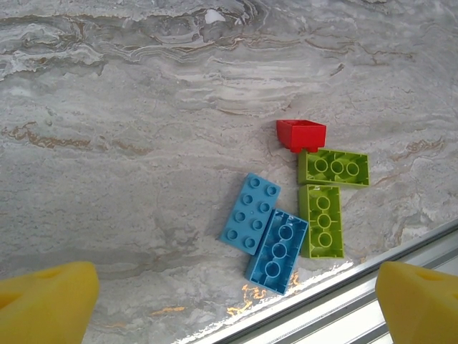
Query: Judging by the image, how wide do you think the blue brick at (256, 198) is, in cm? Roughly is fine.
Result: 3
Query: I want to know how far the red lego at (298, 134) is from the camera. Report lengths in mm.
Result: 238
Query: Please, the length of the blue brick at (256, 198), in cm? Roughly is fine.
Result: 6
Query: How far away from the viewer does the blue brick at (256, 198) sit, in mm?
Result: 242
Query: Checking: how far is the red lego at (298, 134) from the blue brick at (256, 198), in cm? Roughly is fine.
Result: 7
